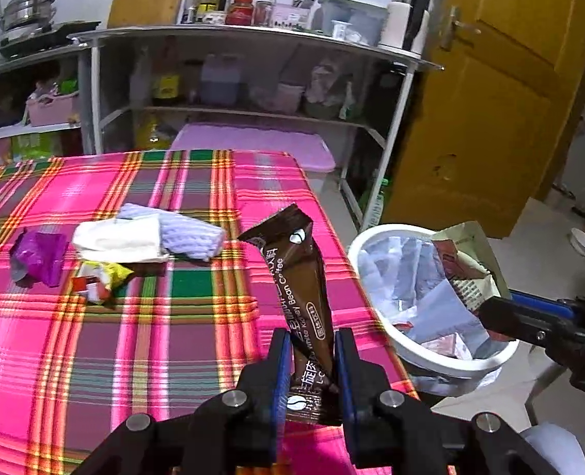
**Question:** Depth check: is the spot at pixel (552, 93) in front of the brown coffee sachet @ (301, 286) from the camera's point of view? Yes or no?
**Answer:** no

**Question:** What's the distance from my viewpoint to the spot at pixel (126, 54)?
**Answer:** approx. 98.4 centimeters

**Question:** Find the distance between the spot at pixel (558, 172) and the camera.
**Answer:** approx. 209.0 centimeters

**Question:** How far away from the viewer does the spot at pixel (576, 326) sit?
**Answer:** approx. 9.9 centimeters

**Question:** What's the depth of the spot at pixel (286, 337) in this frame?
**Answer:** approx. 10.9 centimeters

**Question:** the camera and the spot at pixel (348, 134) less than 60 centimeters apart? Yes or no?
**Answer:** no

